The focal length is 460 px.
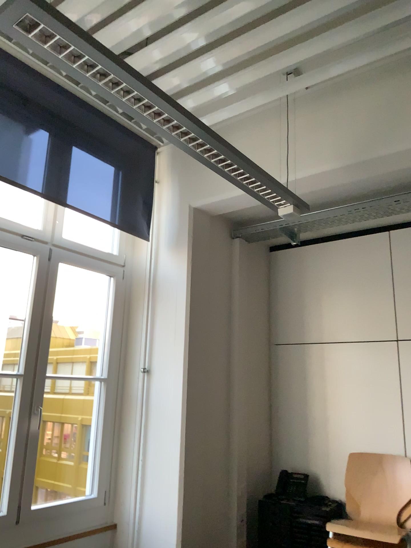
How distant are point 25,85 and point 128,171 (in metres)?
0.94

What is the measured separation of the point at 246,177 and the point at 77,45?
0.98 m

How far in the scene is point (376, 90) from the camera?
2535mm

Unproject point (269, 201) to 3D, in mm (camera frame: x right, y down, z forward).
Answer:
(313, -322, 2201)

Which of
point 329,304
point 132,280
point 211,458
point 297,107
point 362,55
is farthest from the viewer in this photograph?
point 329,304

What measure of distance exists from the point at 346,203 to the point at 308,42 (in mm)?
1094

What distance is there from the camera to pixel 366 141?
8.23ft

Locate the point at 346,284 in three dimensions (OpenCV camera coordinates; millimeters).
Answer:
(1099, 128, 3533)

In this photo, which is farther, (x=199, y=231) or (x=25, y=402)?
(x=199, y=231)

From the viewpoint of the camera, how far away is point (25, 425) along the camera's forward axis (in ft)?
8.24

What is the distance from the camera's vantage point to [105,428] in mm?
3092

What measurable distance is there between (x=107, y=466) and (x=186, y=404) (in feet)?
2.30

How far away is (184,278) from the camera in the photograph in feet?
10.1

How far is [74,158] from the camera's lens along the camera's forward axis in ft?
10.8

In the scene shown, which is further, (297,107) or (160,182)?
(160,182)

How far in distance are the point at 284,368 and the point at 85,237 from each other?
6.11 ft

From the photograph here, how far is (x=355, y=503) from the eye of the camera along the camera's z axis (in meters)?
3.00

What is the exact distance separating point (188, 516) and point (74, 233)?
196cm

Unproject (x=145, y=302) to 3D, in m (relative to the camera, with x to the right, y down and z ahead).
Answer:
(-0.42, 0.24, 3.23)

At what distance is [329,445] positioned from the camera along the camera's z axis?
3336 mm

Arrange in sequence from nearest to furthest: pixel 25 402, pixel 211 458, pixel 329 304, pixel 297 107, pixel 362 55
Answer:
pixel 362 55 → pixel 25 402 → pixel 297 107 → pixel 211 458 → pixel 329 304

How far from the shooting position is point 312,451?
3.40 m
